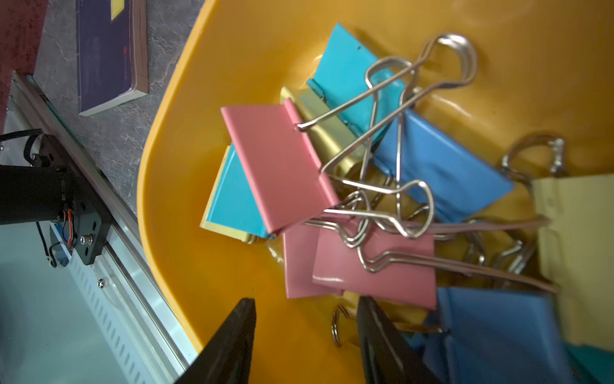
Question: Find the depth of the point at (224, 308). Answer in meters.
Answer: Close to 0.112 m.

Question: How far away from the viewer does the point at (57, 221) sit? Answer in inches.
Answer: It's about 10.5 in away.

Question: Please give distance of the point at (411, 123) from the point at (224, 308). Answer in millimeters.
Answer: roughly 122 mm

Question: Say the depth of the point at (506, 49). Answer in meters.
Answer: It's roughly 0.075 m from the lens.

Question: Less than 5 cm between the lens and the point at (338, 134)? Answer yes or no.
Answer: no

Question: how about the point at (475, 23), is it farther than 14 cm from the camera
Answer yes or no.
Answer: no

